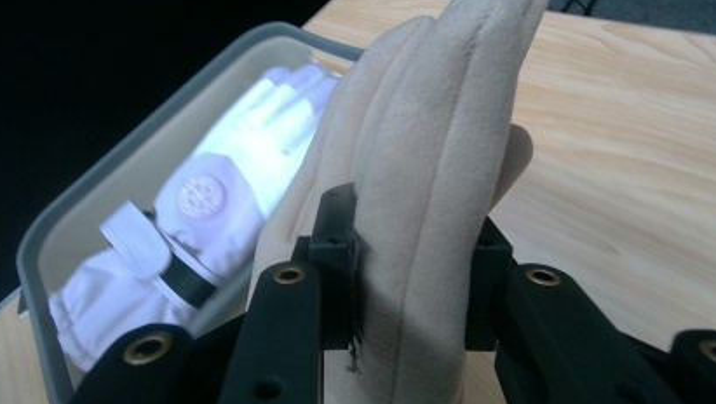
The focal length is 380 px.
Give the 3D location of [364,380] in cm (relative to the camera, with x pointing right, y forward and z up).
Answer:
(0.2, 8.5, -4.0)

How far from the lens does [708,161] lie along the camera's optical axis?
0.754 feet

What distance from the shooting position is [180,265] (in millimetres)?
223

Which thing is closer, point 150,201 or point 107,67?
point 150,201

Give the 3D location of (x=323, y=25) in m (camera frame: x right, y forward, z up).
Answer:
(-0.043, 0.464, 0.218)

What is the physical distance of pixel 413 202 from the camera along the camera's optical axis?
0.252ft

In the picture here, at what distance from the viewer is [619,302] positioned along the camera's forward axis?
0.679ft

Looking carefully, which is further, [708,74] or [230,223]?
[708,74]

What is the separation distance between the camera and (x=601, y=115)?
270mm

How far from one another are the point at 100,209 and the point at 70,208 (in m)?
0.019

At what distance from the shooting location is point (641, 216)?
22.6 centimetres

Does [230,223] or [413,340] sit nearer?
[413,340]

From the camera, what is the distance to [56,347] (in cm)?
21.9

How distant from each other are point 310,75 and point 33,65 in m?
0.345

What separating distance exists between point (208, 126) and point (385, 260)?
296 millimetres

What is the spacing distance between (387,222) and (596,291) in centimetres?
19.2

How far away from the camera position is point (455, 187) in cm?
7.5

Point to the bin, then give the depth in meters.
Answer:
(94,187), 0.298 meters
